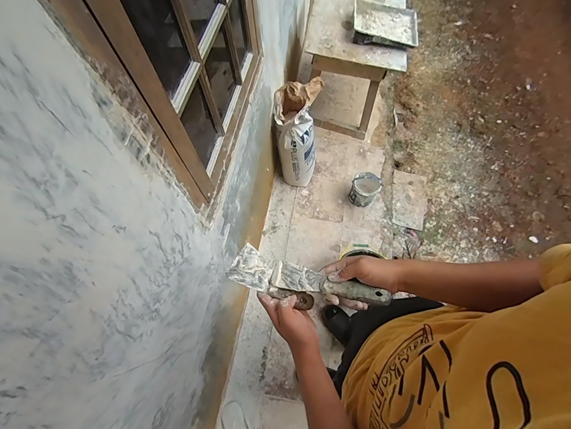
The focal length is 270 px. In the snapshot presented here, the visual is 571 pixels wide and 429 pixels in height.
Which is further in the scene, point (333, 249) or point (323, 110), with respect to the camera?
point (323, 110)

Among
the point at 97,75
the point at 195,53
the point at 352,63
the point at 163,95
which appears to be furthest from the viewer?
the point at 352,63

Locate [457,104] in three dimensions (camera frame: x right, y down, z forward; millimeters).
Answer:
(1371, -876, 2171)

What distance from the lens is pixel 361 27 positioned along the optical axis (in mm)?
1473

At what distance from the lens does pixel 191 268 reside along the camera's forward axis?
0.682 meters

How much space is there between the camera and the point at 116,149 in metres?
0.374

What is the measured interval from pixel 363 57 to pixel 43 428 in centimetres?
172.2

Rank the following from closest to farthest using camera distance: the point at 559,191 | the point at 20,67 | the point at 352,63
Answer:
the point at 20,67, the point at 352,63, the point at 559,191

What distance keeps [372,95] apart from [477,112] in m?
1.089

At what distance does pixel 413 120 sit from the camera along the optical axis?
7.015 ft

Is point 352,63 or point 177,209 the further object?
point 352,63

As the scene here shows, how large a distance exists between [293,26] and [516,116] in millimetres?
1863

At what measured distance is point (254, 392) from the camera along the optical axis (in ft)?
4.141

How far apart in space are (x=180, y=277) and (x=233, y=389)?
0.906m

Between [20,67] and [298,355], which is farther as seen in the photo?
[298,355]

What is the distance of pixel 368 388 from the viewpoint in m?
0.398

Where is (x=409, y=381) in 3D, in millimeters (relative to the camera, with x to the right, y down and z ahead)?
(156, 210, 342)

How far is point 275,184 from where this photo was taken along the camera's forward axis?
1709 millimetres

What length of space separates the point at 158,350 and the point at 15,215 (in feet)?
1.387

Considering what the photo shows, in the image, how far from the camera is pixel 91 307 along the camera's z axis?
14.52 inches

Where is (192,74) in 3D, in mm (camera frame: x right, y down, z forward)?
(-191, -287, 559)

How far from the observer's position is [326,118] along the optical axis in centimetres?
190.2

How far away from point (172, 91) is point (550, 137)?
2.731 meters
